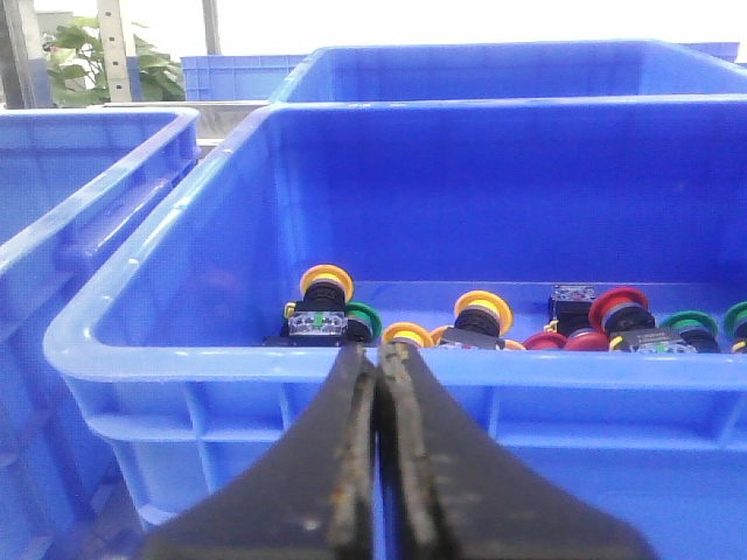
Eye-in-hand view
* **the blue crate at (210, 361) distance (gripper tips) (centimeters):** 8
